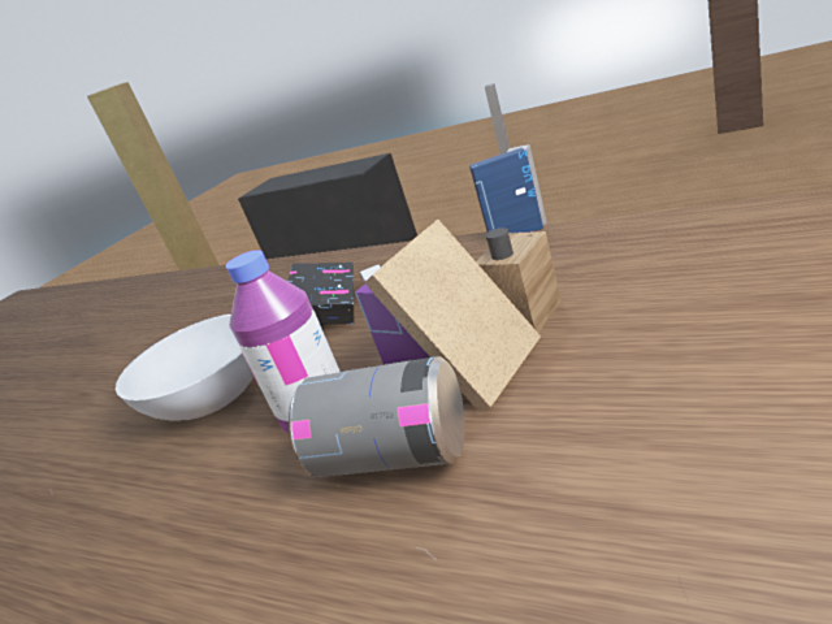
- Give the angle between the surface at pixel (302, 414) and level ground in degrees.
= 38
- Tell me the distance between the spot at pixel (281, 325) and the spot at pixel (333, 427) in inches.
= 4
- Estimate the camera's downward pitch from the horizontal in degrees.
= 26
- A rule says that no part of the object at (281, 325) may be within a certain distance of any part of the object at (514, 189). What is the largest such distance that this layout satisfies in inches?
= 11
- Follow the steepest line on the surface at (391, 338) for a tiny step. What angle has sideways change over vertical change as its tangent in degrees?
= 0
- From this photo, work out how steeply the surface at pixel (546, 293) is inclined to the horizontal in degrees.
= 90
